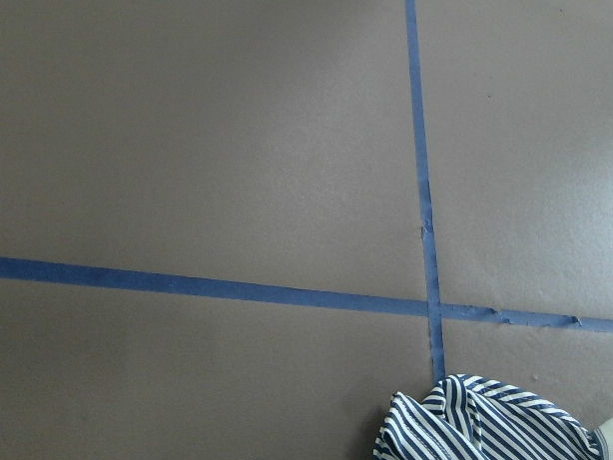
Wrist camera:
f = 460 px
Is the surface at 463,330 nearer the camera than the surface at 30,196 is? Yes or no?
no
